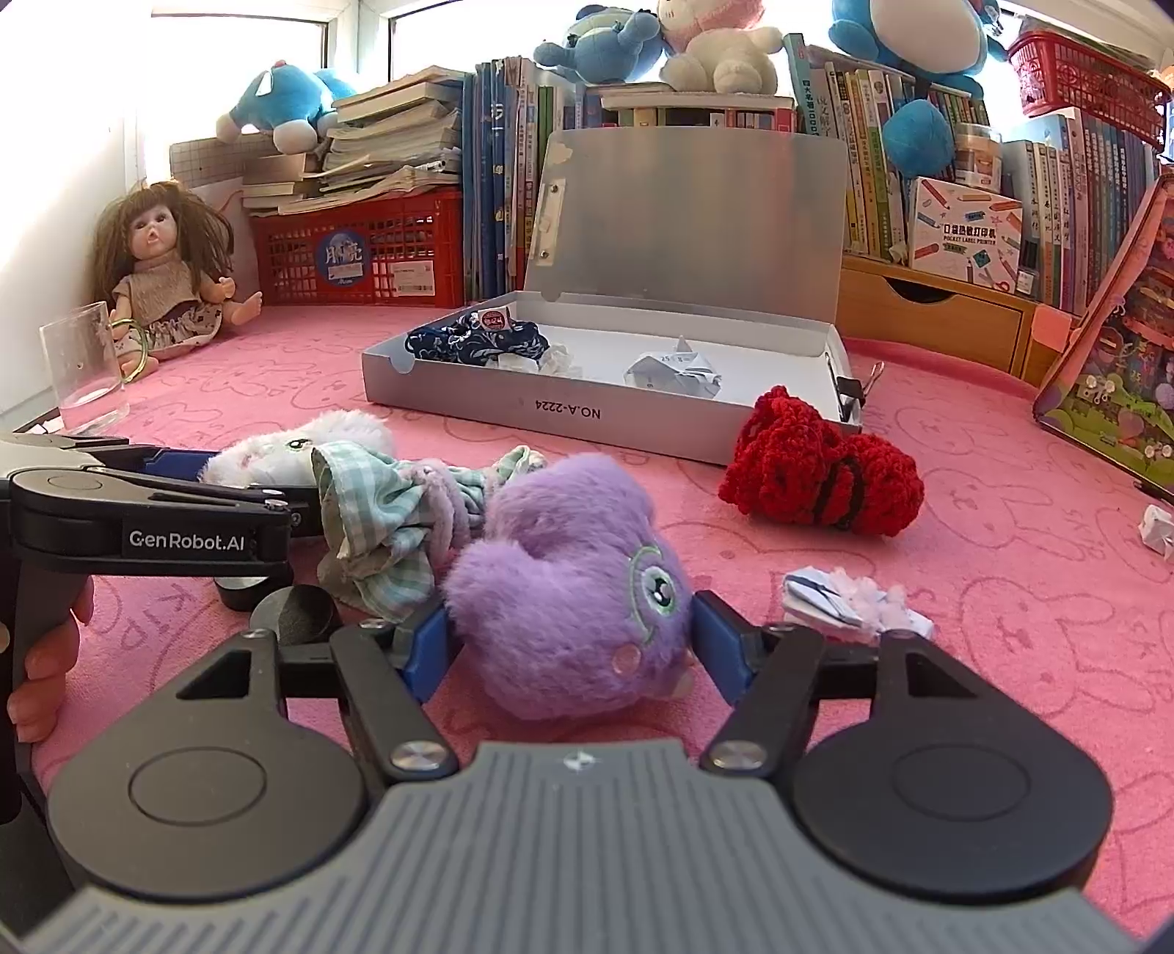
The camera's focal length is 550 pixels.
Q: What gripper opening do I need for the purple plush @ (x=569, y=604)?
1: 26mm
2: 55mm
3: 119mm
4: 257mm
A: 2
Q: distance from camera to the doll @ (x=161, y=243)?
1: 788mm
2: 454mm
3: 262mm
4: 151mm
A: 2
